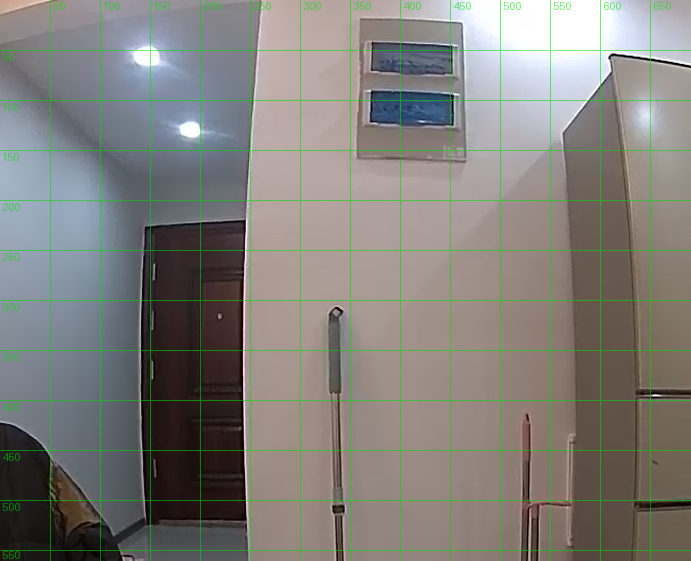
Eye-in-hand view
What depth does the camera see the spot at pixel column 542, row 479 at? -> Around 1.66 m
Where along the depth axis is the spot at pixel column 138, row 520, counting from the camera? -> Around 4.04 m
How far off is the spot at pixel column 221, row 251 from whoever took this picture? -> Around 4.50 m
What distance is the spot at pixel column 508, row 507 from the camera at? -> Around 1.65 m
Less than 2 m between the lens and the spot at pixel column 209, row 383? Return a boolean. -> False
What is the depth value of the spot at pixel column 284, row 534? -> Around 1.66 m
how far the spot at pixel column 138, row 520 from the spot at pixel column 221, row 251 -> Around 1.98 m
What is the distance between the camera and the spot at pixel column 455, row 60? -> Around 1.91 m
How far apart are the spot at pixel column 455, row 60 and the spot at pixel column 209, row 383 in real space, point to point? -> Around 3.08 m
